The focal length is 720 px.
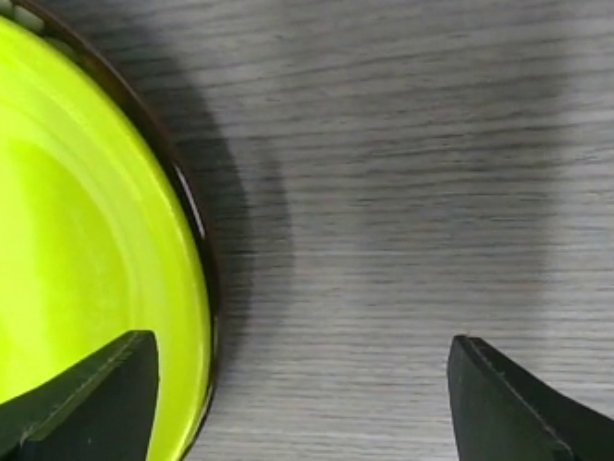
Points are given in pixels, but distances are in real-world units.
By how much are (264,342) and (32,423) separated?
0.103m

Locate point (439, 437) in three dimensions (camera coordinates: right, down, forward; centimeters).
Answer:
(3.5, 5.4, 18.7)

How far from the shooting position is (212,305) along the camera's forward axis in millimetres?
172

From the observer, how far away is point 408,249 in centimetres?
17.4

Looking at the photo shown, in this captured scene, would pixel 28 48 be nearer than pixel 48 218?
Yes

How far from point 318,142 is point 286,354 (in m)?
0.058

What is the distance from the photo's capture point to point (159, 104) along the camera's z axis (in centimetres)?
18.1

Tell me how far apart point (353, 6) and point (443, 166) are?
4.1 centimetres

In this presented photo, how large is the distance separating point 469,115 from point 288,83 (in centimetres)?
4.2

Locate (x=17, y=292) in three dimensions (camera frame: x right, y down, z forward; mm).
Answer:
(-81, 17, 202)

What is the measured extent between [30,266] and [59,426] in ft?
0.377

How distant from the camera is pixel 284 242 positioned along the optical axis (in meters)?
0.183

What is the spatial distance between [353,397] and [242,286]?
4.2 centimetres

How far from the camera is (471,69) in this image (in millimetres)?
158

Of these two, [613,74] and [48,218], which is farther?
[48,218]

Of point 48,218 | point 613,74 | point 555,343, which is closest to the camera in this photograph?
point 613,74

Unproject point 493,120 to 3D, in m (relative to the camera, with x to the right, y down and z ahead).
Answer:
(0.041, -0.024, 0.160)

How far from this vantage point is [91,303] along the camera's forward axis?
19.5 cm

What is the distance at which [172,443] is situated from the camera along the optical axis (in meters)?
0.179

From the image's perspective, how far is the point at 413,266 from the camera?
175 millimetres

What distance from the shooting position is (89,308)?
0.196 metres

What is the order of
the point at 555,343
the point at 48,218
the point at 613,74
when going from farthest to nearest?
the point at 48,218 → the point at 555,343 → the point at 613,74

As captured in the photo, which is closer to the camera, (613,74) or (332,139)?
(613,74)
